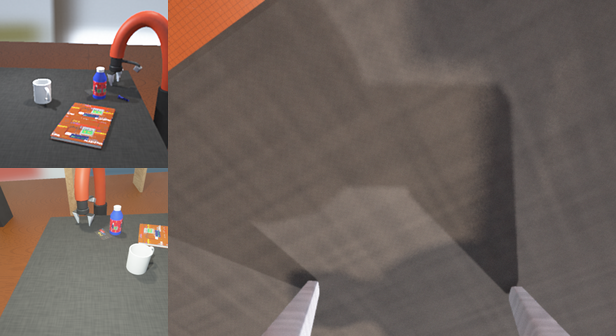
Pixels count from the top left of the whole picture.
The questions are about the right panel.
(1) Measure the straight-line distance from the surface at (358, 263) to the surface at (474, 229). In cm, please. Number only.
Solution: 4.3
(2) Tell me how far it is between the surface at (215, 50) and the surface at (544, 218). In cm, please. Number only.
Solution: 10.8
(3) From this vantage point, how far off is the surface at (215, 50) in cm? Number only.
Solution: 8.0
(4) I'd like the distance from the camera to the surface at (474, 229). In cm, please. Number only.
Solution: 10.8
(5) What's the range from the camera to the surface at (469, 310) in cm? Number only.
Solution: 12.9
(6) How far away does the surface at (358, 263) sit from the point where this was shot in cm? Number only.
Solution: 11.6
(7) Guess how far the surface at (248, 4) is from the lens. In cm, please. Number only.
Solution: 73.1
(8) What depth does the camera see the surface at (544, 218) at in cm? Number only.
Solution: 10.6
